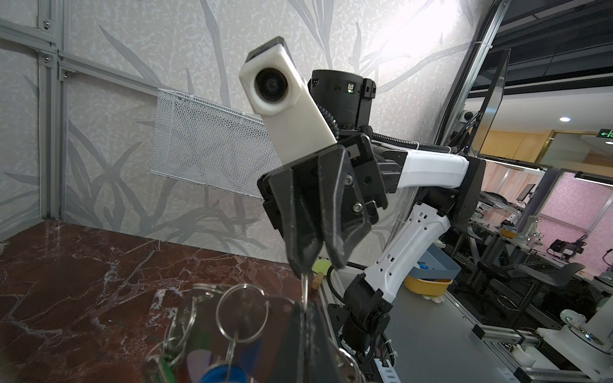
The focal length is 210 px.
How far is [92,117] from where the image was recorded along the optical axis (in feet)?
1.791

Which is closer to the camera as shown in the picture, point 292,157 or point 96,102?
point 292,157

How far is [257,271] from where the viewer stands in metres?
0.610

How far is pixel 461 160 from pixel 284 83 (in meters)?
0.365

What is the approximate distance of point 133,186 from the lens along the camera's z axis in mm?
610

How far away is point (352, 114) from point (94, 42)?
65.6cm

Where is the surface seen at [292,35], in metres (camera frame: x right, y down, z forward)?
(-0.035, -0.385, 0.571)

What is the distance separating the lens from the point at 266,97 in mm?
148

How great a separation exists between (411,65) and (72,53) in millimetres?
868

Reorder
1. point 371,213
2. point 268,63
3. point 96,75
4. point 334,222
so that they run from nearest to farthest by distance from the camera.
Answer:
point 334,222, point 268,63, point 371,213, point 96,75

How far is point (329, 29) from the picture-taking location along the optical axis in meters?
0.582

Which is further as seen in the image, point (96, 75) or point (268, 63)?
point (96, 75)

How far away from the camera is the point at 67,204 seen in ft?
1.942

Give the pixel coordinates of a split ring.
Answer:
(303,285)

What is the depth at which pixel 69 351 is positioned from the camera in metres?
0.319

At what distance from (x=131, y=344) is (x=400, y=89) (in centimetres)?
83.9

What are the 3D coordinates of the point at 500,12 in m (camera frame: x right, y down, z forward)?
(0.565, -0.482, 0.624)

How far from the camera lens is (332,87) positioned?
0.725 feet
